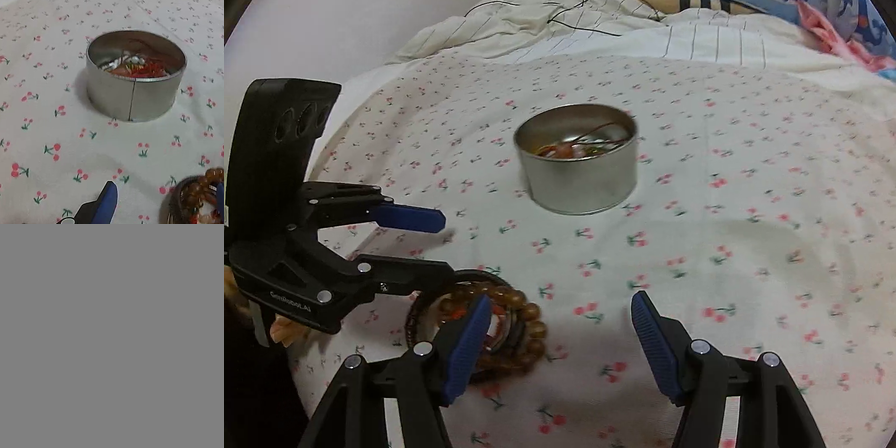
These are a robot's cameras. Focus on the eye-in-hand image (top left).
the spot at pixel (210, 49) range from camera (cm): 26
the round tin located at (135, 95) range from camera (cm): 16
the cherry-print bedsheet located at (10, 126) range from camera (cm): 17
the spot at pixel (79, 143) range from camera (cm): 16
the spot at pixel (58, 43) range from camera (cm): 26
